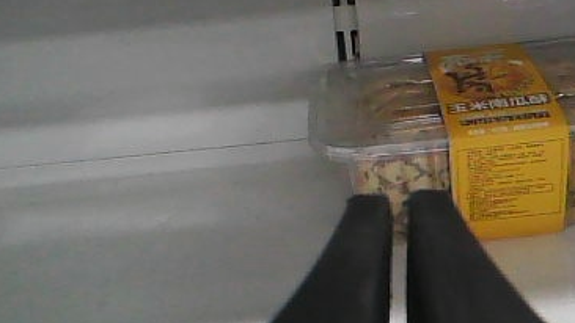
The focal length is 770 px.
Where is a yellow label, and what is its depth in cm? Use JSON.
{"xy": [508, 129], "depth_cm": 46.7}
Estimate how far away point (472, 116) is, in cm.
48.1
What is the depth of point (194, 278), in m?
0.51
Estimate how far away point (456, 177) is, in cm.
47.6
